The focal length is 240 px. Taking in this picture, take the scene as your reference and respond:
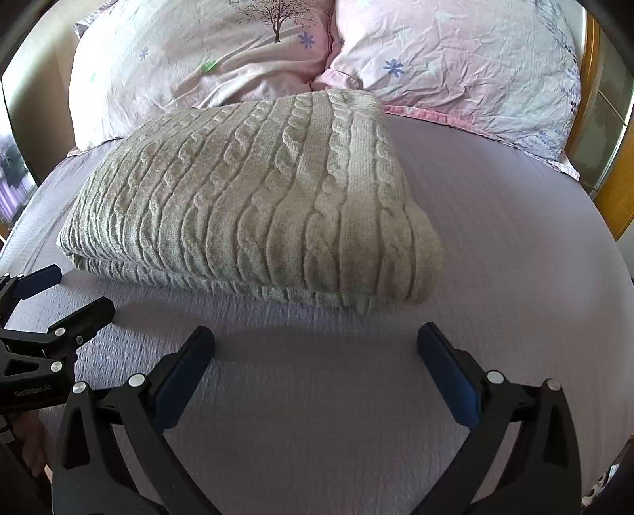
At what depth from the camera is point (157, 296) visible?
124 millimetres

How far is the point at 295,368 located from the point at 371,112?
0.167m

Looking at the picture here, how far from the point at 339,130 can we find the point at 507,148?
12.67 inches

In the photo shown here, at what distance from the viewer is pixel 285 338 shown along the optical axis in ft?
0.370

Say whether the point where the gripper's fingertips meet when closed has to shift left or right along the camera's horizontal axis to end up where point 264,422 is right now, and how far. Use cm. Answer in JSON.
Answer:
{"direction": "left", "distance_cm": 2.4}

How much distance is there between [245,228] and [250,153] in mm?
55

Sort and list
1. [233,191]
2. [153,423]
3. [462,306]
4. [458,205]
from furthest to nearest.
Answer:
[458,205], [462,306], [233,191], [153,423]

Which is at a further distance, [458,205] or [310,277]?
[458,205]

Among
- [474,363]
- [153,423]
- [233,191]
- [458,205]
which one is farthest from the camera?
[458,205]

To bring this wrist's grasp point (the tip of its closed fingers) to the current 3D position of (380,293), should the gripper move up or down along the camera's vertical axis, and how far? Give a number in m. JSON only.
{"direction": "up", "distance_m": 0.024}

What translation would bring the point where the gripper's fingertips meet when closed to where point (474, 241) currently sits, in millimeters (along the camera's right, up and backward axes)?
(114, 49, -21)

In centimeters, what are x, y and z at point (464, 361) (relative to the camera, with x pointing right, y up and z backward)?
(5.6, -3.8, -7.4)

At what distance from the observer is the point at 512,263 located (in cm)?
14.1

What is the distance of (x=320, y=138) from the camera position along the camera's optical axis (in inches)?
5.03

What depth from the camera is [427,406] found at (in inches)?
3.55

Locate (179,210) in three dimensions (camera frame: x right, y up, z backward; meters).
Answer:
(-0.059, 0.021, -0.093)

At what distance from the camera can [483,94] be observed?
21.0 centimetres

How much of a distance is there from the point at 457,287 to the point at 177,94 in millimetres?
389

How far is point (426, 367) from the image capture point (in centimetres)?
10.2

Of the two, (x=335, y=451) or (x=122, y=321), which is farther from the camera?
(x=122, y=321)

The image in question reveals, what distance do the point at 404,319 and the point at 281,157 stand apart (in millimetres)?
104

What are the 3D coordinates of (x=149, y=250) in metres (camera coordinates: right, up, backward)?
(-0.075, 0.004, -0.093)

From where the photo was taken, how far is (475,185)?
0.194 m

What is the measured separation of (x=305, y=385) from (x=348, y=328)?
0.035 metres

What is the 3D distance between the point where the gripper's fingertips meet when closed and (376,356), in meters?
0.037

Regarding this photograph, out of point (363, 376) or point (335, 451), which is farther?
point (363, 376)

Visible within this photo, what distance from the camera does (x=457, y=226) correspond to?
0.158 metres
